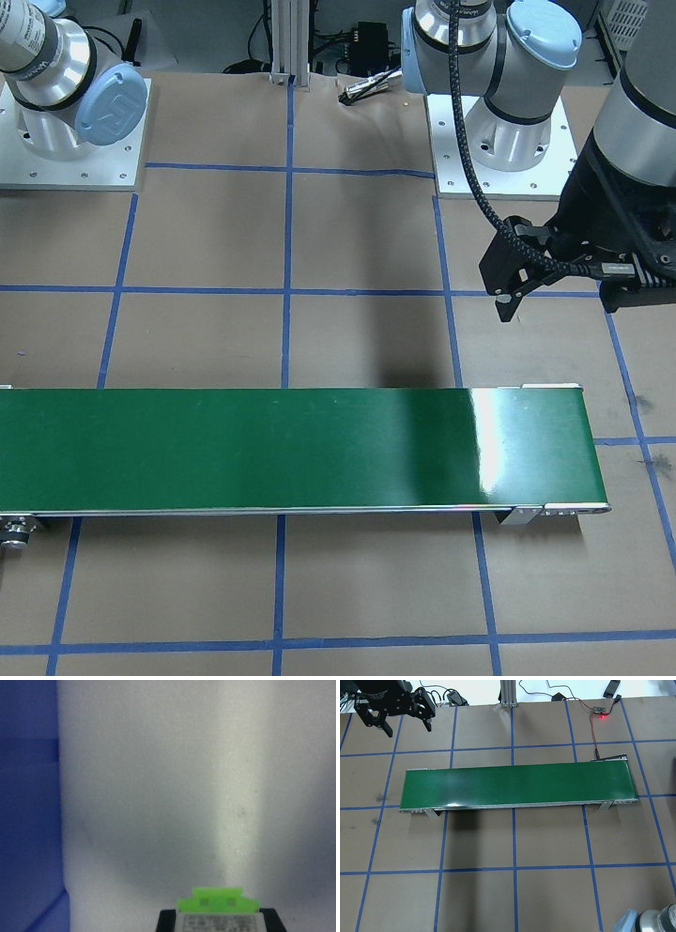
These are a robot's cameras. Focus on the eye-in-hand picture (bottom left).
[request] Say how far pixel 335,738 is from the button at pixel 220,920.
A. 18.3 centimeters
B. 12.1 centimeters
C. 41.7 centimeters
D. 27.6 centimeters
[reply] B. 12.1 centimeters
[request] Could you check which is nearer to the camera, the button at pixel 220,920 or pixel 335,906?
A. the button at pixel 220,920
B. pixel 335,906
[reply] A. the button at pixel 220,920
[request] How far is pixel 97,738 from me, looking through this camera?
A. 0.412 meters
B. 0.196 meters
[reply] B. 0.196 meters
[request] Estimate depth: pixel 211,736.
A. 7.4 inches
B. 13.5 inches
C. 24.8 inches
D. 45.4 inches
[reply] A. 7.4 inches
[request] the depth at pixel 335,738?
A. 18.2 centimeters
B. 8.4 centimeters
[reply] A. 18.2 centimeters
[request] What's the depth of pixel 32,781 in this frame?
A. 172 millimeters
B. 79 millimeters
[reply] A. 172 millimeters
